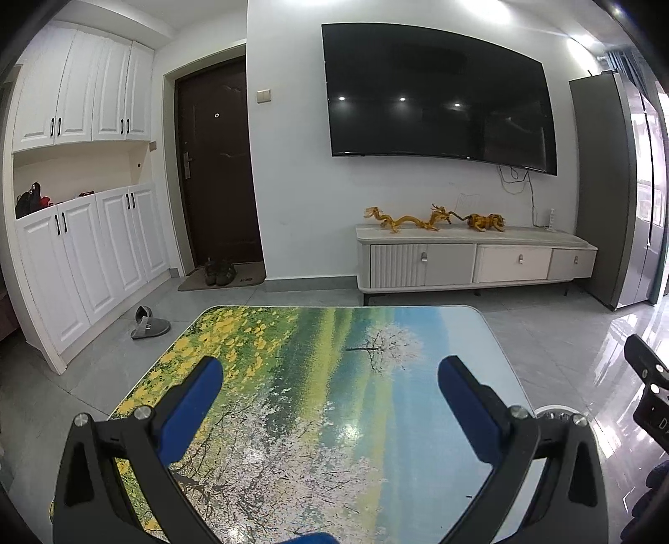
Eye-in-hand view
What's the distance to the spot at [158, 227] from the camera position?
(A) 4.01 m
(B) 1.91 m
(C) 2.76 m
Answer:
(B) 1.91 m
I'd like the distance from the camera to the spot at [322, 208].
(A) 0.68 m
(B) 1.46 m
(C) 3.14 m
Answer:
(B) 1.46 m
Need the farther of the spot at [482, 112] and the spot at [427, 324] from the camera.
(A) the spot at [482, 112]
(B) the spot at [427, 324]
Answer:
(A) the spot at [482, 112]
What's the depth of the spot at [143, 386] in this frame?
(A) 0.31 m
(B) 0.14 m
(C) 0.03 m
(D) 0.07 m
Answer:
(A) 0.31 m
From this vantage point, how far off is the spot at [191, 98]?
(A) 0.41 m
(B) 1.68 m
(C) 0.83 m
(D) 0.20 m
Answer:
(B) 1.68 m
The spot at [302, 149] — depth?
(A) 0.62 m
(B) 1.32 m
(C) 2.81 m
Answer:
(B) 1.32 m
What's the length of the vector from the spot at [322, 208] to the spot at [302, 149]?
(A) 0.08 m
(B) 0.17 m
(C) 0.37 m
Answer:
(C) 0.37 m
